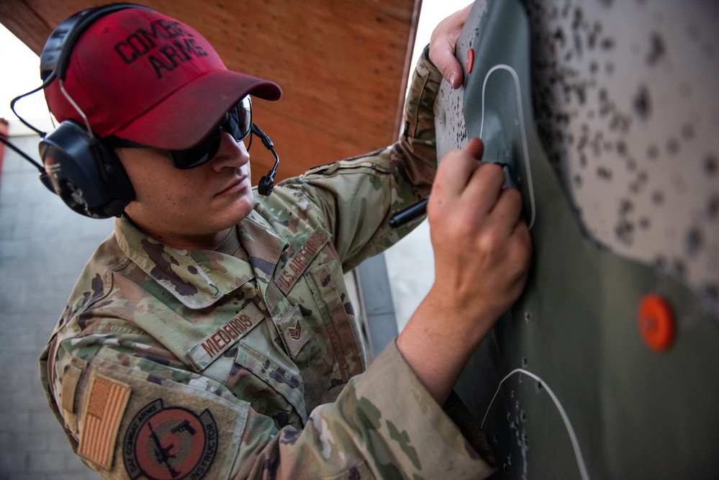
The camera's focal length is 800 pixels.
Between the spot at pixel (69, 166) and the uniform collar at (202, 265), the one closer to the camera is the spot at pixel (69, 166).
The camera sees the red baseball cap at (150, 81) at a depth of 83.8 centimeters.
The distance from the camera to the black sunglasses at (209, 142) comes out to 84.8 centimeters.
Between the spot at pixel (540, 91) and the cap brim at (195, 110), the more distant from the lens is the cap brim at (195, 110).
